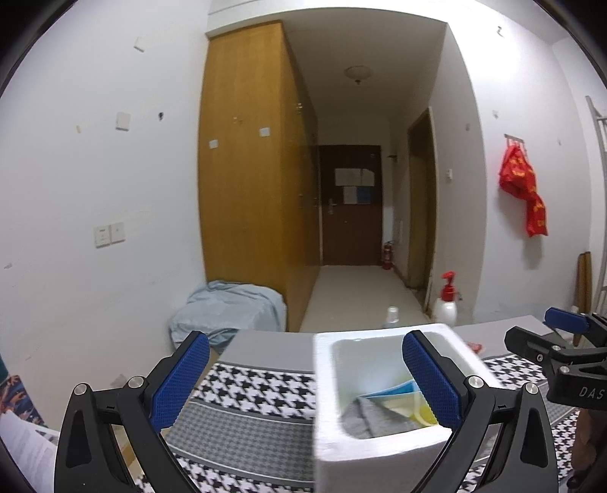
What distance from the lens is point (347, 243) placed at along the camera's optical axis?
12.855ft

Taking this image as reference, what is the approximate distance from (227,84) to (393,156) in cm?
274.2

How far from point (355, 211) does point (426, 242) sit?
154.1 centimetres

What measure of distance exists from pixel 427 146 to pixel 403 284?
1821mm

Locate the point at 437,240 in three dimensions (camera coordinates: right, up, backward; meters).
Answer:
(1.226, 0.220, -1.923)

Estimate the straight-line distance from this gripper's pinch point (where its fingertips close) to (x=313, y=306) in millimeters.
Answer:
2396

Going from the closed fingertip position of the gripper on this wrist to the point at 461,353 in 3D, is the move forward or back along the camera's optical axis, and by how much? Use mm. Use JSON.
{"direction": "forward", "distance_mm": 75}

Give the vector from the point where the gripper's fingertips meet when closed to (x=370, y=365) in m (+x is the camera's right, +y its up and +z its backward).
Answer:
(0.083, -0.094, -0.140)

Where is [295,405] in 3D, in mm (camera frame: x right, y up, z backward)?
(-17, -240, -345)

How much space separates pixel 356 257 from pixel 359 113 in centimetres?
249.2

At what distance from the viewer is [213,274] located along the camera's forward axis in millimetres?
1568

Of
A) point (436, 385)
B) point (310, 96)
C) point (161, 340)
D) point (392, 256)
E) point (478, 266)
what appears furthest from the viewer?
point (392, 256)

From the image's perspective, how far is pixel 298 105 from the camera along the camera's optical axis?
183.8 cm

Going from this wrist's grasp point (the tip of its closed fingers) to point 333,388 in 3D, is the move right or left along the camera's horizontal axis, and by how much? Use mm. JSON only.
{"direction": "right", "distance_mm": 25}

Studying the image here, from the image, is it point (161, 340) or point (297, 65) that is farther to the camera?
point (297, 65)

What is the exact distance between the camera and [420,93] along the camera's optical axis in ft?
5.72

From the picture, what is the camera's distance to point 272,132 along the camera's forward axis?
1.27 meters

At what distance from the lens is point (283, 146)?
135.5cm

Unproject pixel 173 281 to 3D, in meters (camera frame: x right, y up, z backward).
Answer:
(-0.770, -0.104, -1.215)

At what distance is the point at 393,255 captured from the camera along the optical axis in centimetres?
361.1

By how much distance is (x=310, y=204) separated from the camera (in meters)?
2.72

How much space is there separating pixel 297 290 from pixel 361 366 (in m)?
1.62

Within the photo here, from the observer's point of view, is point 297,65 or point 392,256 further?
point 392,256

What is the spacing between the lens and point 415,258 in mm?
2702

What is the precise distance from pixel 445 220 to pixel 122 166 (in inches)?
88.66

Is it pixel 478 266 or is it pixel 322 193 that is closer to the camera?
pixel 478 266

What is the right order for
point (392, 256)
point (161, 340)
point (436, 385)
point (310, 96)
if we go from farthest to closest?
point (392, 256), point (310, 96), point (161, 340), point (436, 385)
